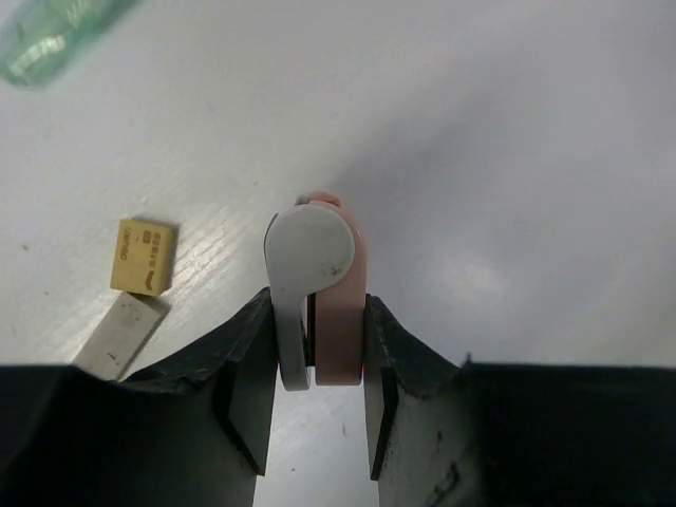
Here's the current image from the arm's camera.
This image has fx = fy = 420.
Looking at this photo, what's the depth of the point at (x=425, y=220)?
Around 21.5 centimeters.
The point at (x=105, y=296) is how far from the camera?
Around 19.6 centimeters.
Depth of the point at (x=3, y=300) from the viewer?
Around 19.0 centimeters.
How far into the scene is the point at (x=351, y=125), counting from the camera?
Around 20.6 centimeters.
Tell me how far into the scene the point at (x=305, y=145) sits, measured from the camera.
Around 20.4 centimeters.
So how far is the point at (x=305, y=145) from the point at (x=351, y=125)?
Around 2.5 centimeters.
